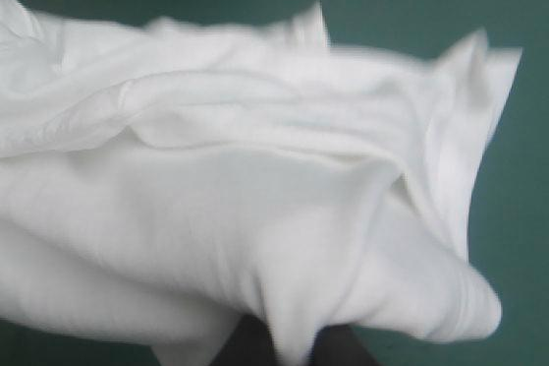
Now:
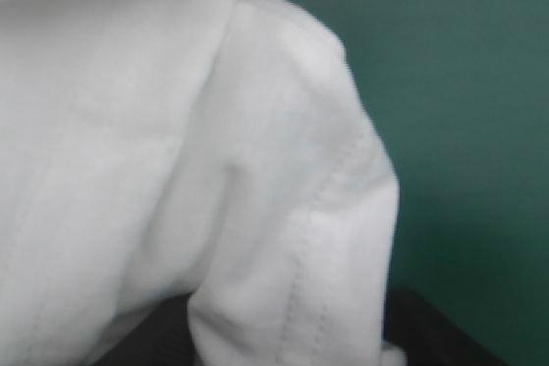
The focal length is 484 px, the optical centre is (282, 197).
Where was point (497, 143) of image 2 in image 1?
[494, 223]
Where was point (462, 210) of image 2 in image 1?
[479, 246]
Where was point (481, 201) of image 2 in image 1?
[486, 244]
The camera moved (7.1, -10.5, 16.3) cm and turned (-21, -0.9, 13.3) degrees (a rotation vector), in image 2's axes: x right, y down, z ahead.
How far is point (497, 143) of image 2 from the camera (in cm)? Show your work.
In image 1: (494, 223)
Lens distortion: small
Without the rotation = (494, 223) rotated by (21, 0.9, -13.3) degrees = (497, -15)
Shift in y = -15 - 143 = -158 px
Pixels from centre = -15 - 197 = -212 px
Depth = (focal length * move down - pixels from centre * move ahead) / shift = (484 * (-10.5) - (-212) * 16.3) / (-158) = (-5082 - (-3455.6)) / (-158) = -1626.4 / (-158) = 10.3 cm
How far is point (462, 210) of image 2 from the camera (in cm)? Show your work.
In image 1: (479, 246)
Lens distortion: small
Without the rotation = (479, 246) rotated by (21, 0.9, -13.3) degrees = (483, 15)
Shift in y = 15 - 210 = -195 px
Pixels from centre = 15 - 197 = -182 px
Depth = (focal length * move down - pixels from centre * move ahead) / shift = (484 * (-10.5) - (-182) * 16.3) / (-195) = (-5082 - (-2966.6)) / (-195) = -2115.4 / (-195) = 10.8 cm
